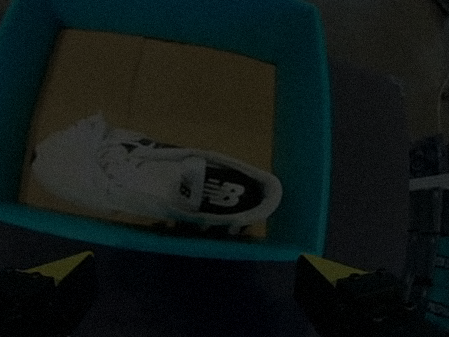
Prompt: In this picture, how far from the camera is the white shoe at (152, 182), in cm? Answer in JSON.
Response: {"estimate_cm": 26.3}

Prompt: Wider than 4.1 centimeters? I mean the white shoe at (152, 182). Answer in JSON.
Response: {"estimate": true}

